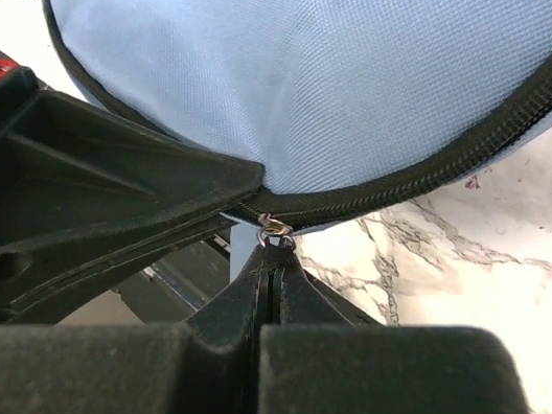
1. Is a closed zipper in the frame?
yes
